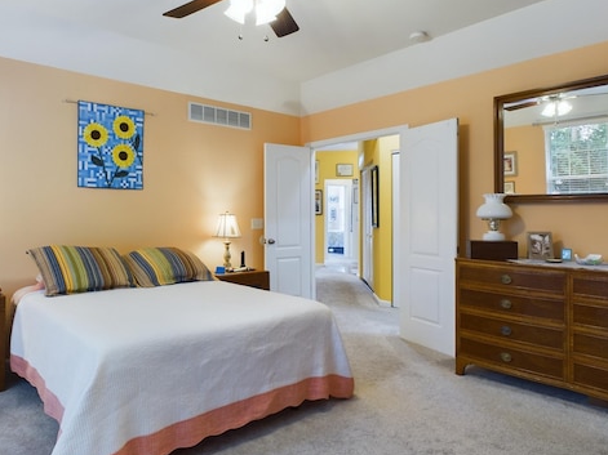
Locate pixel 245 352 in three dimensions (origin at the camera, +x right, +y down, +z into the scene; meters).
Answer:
(-0.31, 0.66, 2.19)

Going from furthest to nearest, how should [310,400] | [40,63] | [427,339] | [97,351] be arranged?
[427,339], [40,63], [310,400], [97,351]

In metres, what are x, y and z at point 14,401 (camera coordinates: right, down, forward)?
(-1.87, 1.13, 2.54)

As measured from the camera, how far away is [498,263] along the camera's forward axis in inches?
123

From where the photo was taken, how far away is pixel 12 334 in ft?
9.20

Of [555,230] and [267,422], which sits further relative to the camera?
[555,230]

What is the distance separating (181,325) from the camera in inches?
82.1

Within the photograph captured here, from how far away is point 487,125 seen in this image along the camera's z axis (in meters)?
3.72

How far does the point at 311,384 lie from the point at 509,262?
1.66 m

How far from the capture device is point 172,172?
4032mm

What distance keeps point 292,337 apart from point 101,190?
7.45 ft

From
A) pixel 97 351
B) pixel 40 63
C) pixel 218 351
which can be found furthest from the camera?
pixel 40 63

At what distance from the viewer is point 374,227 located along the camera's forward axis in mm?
6574

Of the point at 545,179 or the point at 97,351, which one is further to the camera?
the point at 545,179

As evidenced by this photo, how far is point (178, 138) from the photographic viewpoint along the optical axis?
13.4 feet

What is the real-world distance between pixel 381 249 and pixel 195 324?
4354 millimetres

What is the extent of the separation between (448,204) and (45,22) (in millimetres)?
3707

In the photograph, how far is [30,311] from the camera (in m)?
2.54

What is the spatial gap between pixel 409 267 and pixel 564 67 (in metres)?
2.02

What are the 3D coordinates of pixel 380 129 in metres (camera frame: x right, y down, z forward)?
(0.79, -1.03, 4.48)

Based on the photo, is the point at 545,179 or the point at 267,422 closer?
the point at 267,422

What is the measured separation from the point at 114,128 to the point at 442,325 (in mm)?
3441

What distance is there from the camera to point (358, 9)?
328 centimetres
